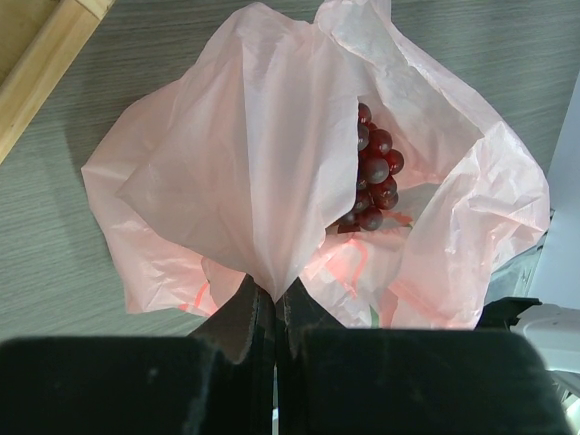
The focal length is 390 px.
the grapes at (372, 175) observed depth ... 11.8 in.
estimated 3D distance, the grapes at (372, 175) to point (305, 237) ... 7.5 in.
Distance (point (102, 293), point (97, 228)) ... 2.2 in.
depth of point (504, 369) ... 1.3 in.
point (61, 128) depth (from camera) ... 9.7 in.
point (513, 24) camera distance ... 17.4 in.
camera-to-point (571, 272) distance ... 27.6 in.
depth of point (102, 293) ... 11.9 in.
